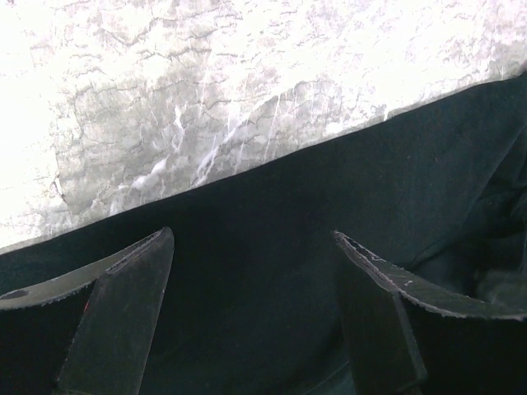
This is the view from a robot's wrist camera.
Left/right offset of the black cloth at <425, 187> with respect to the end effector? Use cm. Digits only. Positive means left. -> -12.2
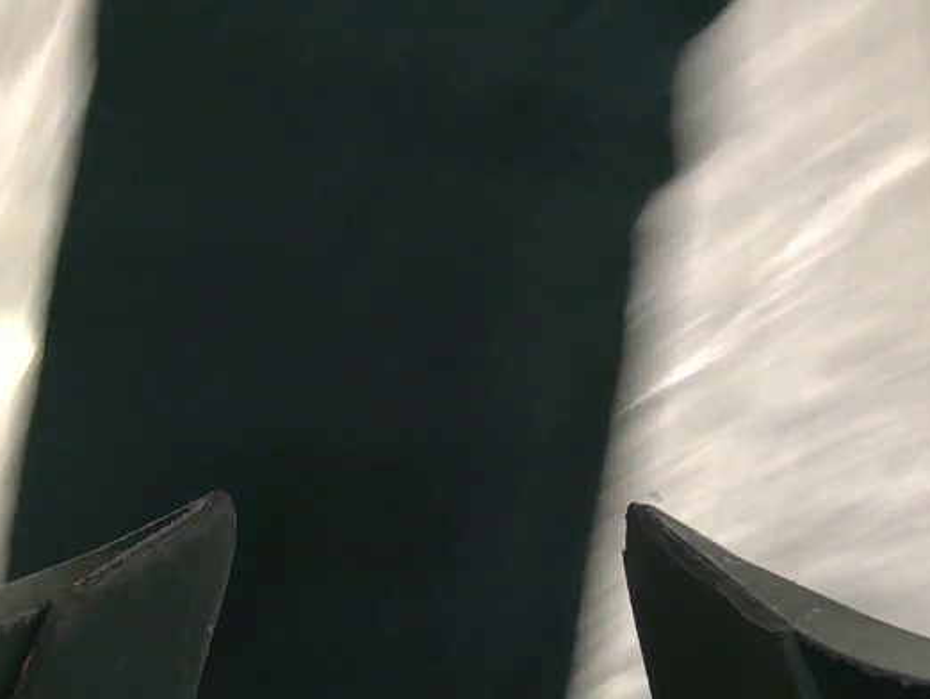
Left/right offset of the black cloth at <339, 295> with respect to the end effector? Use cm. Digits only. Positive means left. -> 3.7
